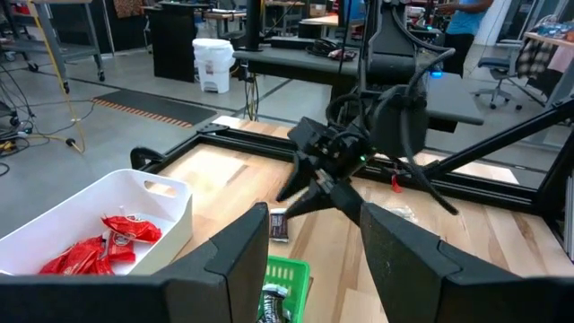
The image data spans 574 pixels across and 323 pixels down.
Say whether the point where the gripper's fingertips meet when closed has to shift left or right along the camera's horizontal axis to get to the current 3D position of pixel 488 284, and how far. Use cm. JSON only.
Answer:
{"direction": "right", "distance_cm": 2.3}

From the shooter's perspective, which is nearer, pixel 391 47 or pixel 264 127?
pixel 391 47

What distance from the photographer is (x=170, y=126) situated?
115.27 inches

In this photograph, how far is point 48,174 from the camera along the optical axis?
2.114 m

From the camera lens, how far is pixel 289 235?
45.5cm

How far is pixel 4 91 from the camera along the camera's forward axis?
320.5 centimetres

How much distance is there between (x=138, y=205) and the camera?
1.501 feet

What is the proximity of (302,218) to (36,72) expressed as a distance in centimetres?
536.1

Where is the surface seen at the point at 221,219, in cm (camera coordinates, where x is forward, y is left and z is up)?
(47.9, 11.3, -9.1)

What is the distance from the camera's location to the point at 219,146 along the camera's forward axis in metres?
0.698

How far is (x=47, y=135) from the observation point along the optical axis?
2.640 m

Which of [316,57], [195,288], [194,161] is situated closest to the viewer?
[195,288]

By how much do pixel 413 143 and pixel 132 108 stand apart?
3625mm

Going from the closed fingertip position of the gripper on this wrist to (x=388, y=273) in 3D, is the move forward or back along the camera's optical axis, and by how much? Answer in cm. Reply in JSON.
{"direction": "back", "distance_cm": 2.7}

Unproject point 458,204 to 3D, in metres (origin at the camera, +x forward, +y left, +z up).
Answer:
(0.552, -0.324, -0.077)

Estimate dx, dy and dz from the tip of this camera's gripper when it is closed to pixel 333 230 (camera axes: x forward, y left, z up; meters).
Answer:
(0.361, -0.060, -0.088)

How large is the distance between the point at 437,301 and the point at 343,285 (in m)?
0.346

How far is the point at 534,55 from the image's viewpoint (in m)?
3.412

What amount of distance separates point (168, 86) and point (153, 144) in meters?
1.732

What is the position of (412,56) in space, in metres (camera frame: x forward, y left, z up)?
(0.380, -0.161, 0.142)

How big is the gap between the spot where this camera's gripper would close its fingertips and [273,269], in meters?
0.260

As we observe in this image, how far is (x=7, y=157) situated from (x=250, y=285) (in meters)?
3.140

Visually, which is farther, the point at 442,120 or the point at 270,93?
the point at 270,93

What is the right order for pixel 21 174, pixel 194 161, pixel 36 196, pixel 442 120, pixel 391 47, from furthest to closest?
1. pixel 21 174
2. pixel 36 196
3. pixel 442 120
4. pixel 194 161
5. pixel 391 47

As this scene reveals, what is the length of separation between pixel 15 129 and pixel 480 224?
3.543 metres

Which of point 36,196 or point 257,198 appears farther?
point 36,196

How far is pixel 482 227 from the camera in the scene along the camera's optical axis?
0.497 m
